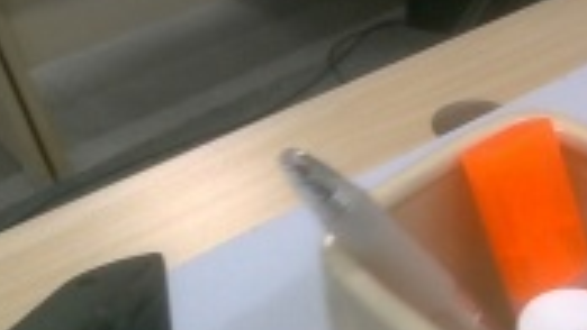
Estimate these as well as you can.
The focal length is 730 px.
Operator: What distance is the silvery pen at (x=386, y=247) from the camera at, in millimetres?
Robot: 153mm.
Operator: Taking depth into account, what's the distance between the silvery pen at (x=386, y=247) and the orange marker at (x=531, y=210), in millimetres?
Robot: Best guess: 43mm.
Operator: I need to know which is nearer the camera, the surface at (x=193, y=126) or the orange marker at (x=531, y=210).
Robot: That would be the orange marker at (x=531, y=210).
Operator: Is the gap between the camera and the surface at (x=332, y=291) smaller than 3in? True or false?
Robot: false
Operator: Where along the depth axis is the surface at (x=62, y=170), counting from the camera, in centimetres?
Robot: Looks like 155.4cm.
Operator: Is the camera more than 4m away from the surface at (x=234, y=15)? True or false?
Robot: false
